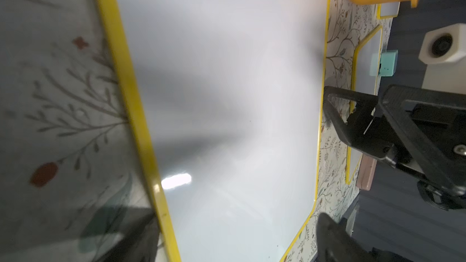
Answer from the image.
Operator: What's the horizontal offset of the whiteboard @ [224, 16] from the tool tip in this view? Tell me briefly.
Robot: Maybe 7 millimeters left.
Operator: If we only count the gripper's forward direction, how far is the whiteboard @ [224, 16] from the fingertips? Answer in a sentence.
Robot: It's 56 millimeters.
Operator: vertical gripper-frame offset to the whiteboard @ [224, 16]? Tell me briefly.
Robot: Around 88 millimeters up, I think.
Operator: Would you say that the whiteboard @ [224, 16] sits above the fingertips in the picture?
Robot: Yes.
